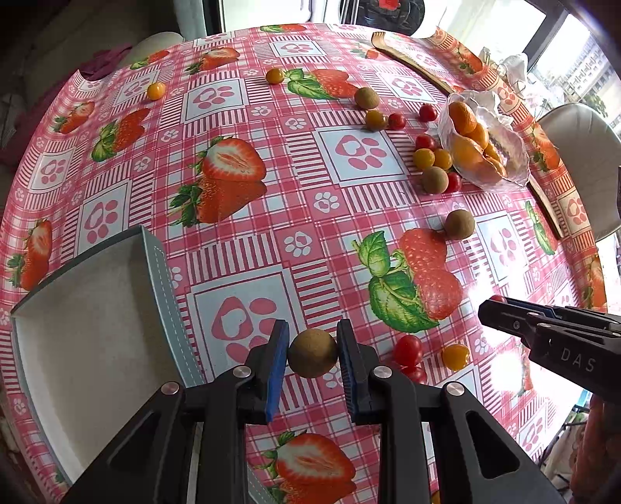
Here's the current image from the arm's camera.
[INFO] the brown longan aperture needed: 23 millimetres
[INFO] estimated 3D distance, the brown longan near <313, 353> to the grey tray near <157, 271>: 104 millimetres
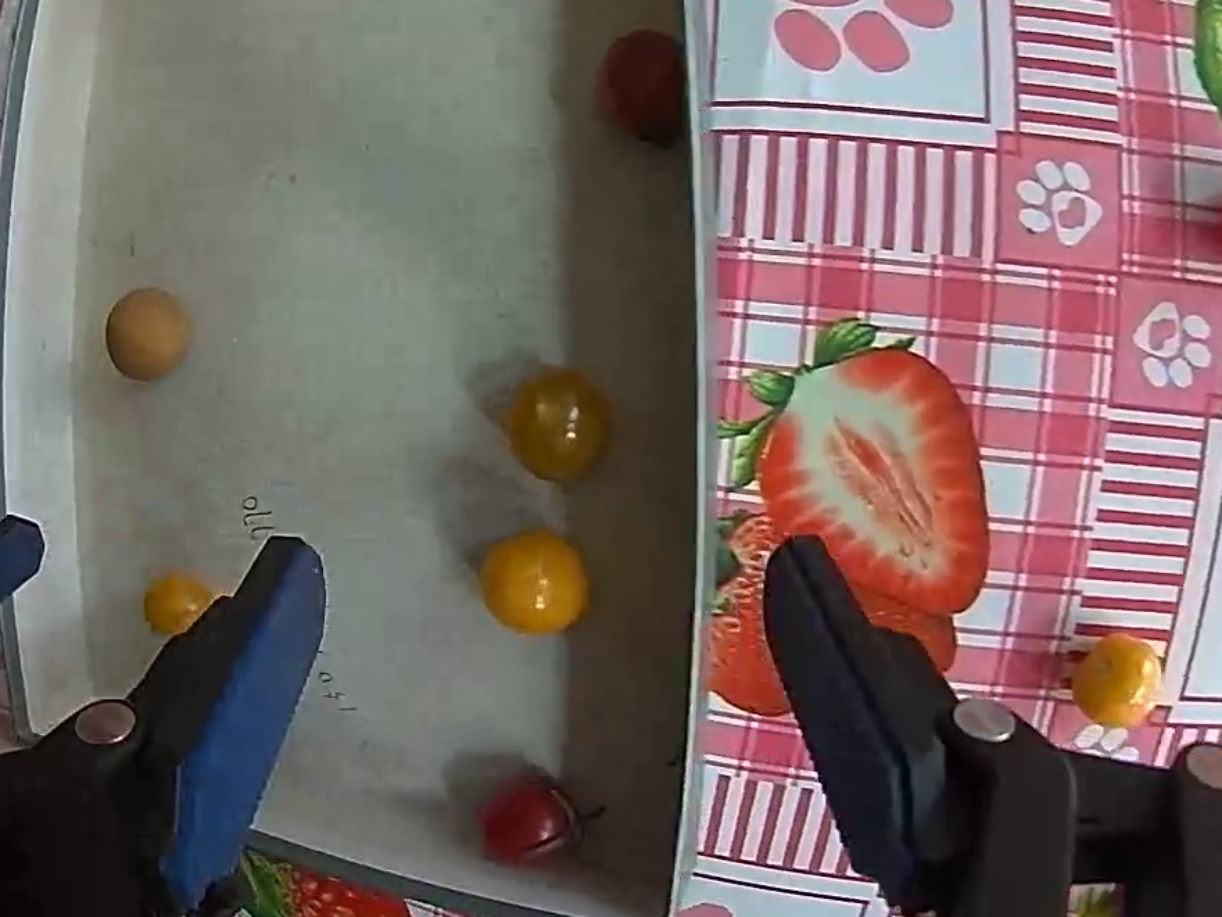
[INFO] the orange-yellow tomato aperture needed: 23 millimetres
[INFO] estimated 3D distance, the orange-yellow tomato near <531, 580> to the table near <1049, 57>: 163 millimetres
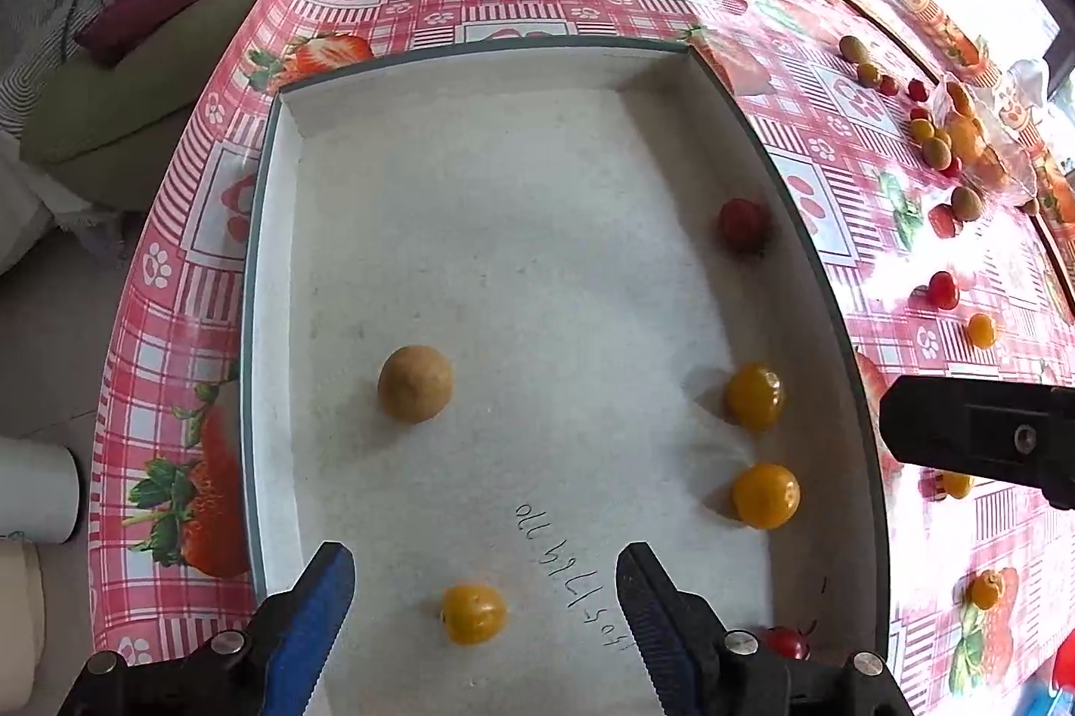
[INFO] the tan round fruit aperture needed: 25 millimetres
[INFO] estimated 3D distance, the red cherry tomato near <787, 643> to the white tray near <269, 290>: 232 millimetres
